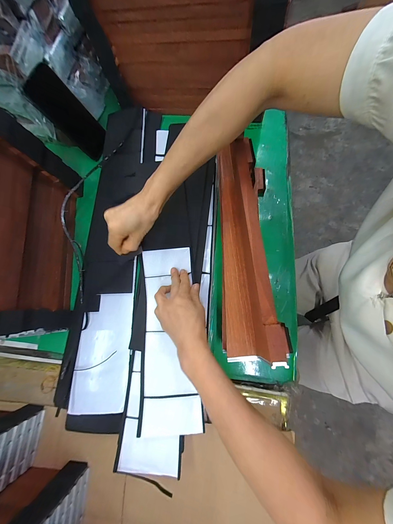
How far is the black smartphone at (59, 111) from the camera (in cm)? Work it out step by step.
Edge pixels: (30, 74), (102, 153)
True size across the line of sight ~ 22.8 cm
Apparent size = sqrt((102 - 30)**2 + (153 - 74)**2) = 107 px
Focal length ~ 190 px
Distance from the camera = focal length * true size / apparent size = 190 * 22.8 / 107 = 40.5 cm
